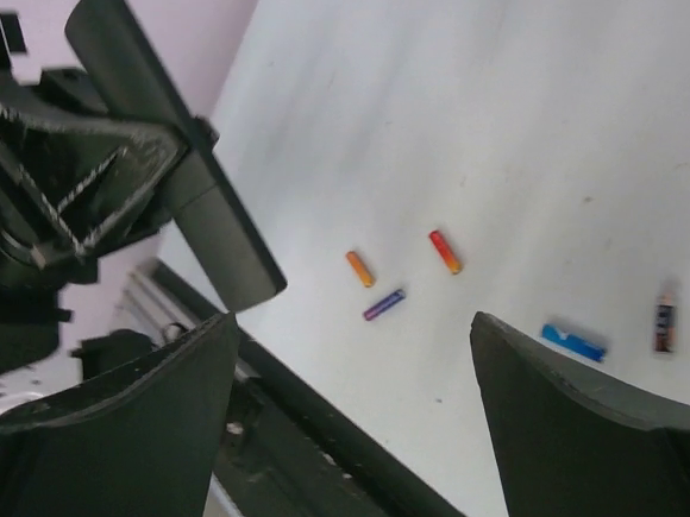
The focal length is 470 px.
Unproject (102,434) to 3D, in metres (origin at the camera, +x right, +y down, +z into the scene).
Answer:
(-0.038, 0.027, 0.072)

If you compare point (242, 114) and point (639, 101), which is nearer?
point (639, 101)

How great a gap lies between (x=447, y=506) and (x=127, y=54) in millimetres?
358

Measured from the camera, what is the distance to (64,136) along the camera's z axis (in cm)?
22.3

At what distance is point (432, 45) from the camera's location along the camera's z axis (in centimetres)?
45.8

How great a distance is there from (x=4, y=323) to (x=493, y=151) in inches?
15.11

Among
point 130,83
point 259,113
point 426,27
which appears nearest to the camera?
point 130,83

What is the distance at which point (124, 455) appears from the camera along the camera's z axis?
0.258 ft

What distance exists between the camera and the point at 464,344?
36.6 cm

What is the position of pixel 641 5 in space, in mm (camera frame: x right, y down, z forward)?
(216, -184, 333)

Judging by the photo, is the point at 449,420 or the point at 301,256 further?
the point at 301,256

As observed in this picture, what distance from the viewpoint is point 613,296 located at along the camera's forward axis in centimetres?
30.2

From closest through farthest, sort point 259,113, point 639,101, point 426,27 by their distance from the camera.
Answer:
1. point 639,101
2. point 426,27
3. point 259,113

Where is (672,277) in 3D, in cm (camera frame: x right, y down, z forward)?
(20.5, 1.2, 28.2)

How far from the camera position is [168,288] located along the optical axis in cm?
71.0

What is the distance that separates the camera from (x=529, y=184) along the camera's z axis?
359 mm

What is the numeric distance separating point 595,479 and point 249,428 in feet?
1.576

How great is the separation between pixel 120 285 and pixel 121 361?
34.6 centimetres

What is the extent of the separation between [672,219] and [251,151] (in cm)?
49.0

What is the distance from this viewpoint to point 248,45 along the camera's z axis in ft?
2.300

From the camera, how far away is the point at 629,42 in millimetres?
332

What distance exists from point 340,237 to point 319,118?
0.523 feet
